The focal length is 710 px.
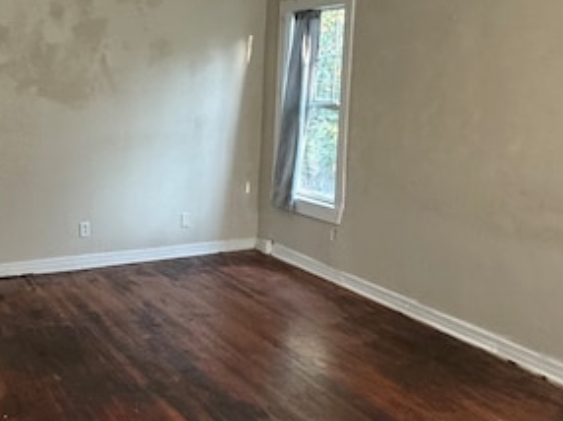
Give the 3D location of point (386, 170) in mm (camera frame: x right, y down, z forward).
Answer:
(656, -263, 4602)

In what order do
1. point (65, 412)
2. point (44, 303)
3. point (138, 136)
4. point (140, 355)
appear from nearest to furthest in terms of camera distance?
point (65, 412), point (140, 355), point (44, 303), point (138, 136)

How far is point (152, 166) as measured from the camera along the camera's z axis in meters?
5.38

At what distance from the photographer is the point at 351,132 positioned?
484 cm

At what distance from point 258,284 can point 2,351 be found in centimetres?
193

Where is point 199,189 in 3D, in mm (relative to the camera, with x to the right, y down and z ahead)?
(-669, -170, 5662)

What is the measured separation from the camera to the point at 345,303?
468cm

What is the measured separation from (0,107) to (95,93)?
0.68m

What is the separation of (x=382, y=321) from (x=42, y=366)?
2028mm

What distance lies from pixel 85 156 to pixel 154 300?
1.25 metres

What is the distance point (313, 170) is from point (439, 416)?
2.47 m

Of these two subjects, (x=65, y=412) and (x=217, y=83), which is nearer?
(x=65, y=412)

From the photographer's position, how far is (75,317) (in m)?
4.16

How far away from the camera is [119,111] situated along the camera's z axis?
16.8ft

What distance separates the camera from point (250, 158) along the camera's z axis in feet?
19.2

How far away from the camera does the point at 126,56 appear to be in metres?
5.10

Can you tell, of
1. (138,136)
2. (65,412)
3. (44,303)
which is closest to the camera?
(65,412)

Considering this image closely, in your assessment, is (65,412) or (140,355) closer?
(65,412)

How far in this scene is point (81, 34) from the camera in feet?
16.0

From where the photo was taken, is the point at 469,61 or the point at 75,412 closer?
the point at 75,412

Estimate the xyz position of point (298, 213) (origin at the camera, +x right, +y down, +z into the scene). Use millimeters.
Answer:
(112, 17, 5461)

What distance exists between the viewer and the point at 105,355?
365 centimetres

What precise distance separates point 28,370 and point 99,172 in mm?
2052
